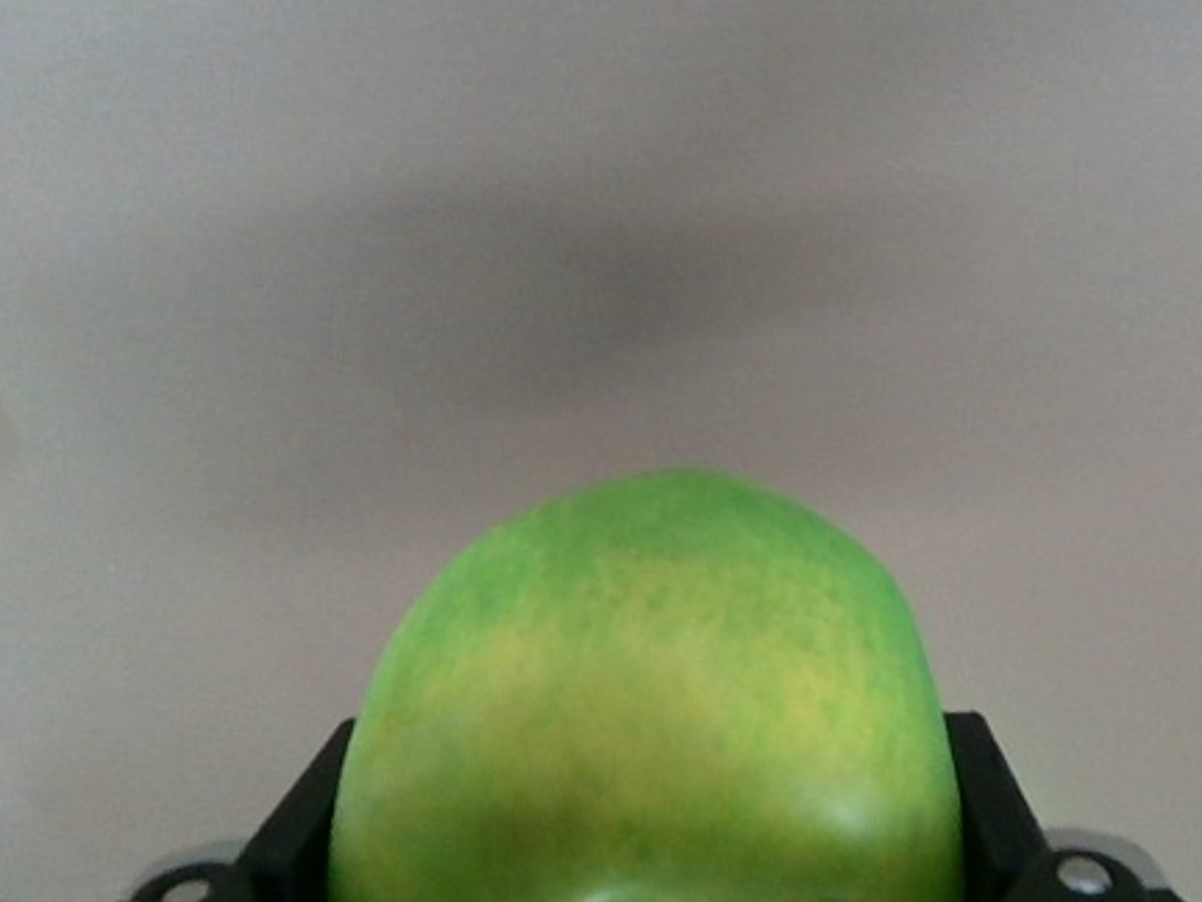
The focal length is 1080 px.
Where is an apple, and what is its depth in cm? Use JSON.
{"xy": [652, 783], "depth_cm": 11.0}
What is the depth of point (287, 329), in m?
0.421
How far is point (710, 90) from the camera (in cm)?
34.8
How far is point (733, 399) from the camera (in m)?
0.410
